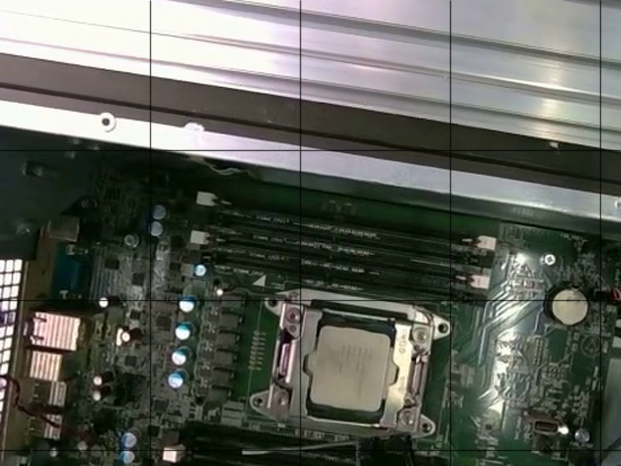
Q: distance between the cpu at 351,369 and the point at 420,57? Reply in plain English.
I'd say 18.2 cm.
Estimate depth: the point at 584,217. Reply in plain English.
That's 13.6 cm.
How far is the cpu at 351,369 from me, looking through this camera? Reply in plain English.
Around 27.7 cm.
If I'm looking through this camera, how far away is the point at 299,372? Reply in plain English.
27.6 cm from the camera.
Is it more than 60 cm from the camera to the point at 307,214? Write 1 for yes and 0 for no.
0
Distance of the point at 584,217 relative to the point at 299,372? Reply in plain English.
Somewhere around 17.9 cm.
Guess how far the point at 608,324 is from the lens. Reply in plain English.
Looks like 27.7 cm.
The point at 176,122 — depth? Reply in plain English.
14.0 cm or so.
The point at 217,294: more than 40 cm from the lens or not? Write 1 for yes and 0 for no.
0
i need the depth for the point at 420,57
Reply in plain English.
I'd estimate 30.1 cm.
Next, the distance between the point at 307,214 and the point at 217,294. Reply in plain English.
approx 6.7 cm
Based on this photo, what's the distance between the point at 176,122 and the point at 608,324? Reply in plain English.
About 25.7 cm.
